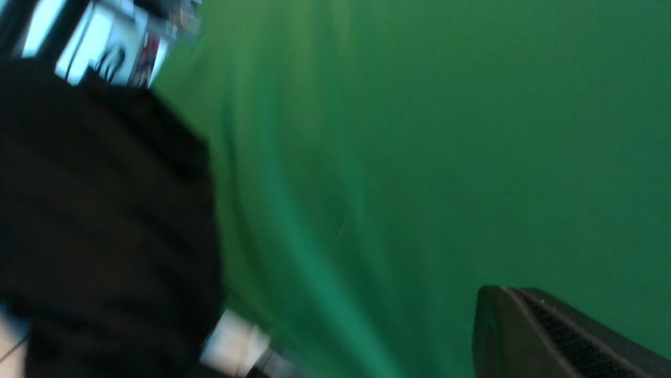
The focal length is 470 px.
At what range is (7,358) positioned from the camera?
1.048ft

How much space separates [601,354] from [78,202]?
41.0 centimetres

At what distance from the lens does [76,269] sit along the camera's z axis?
1.197ft

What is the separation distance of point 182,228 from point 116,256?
0.081 m

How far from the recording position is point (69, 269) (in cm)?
36.2

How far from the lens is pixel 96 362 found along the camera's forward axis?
0.346 metres

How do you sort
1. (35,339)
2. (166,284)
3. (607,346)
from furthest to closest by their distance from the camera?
(166,284), (35,339), (607,346)

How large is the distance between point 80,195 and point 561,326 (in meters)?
0.406

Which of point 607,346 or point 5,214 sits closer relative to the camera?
point 607,346

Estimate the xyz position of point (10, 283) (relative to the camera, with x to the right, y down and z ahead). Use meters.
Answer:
(-0.232, 0.063, 0.337)

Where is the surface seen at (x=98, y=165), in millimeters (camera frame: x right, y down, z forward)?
(-214, -27, 426)

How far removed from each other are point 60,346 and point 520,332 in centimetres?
34.3

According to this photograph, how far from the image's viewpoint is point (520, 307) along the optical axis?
0.333 ft

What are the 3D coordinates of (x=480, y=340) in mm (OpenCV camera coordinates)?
(34, 34, 112)

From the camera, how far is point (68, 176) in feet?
1.331

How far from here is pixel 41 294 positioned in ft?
1.125

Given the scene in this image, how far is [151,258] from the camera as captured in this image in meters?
0.426

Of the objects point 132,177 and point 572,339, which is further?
point 132,177

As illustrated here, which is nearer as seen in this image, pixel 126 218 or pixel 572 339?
pixel 572 339

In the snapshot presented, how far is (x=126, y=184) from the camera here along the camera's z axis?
43.5 cm

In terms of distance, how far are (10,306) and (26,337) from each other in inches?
0.97

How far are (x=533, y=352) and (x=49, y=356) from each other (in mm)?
348

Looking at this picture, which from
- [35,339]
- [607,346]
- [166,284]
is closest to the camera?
[607,346]
